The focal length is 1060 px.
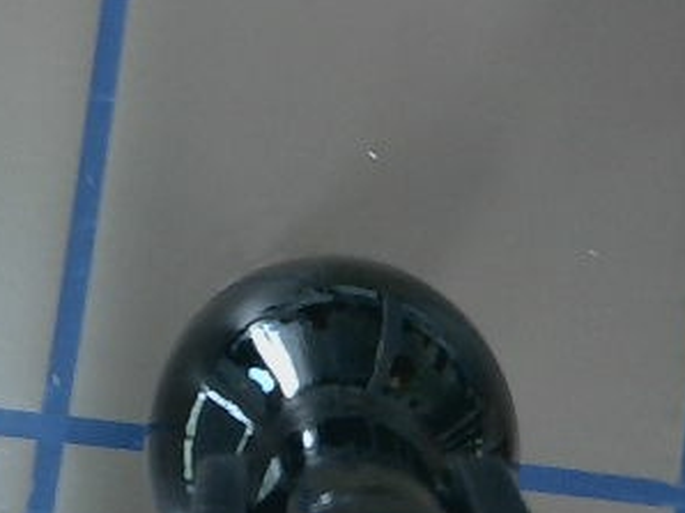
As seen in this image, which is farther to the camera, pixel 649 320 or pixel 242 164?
pixel 649 320

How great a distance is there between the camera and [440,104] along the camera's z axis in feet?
1.32

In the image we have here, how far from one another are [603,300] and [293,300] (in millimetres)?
237

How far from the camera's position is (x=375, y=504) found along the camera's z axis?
13.6 centimetres

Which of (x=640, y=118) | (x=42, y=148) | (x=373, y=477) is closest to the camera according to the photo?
(x=373, y=477)

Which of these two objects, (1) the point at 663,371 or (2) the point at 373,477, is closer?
(2) the point at 373,477

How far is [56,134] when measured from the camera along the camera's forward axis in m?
0.38

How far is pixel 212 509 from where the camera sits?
5.75 inches

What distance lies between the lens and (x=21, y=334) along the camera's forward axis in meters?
0.39

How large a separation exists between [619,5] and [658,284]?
10.8 cm

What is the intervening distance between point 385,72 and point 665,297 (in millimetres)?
138

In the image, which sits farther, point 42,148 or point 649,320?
point 649,320

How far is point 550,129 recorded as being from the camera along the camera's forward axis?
40.9 cm

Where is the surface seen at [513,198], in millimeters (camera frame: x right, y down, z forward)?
(65, -22, 409)

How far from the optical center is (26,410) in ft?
1.28

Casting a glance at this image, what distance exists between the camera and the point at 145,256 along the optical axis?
1.286 ft

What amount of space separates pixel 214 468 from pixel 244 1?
10.38 inches

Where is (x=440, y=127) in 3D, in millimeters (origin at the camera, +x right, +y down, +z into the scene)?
(37, -49, 403)

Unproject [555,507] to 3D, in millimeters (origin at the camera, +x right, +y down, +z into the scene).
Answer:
(80, 94, 422)

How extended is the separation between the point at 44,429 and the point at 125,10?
0.16 m

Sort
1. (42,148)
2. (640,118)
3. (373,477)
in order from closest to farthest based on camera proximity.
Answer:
1. (373,477)
2. (42,148)
3. (640,118)

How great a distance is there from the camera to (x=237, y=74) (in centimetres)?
39.1

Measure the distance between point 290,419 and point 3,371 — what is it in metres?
0.24
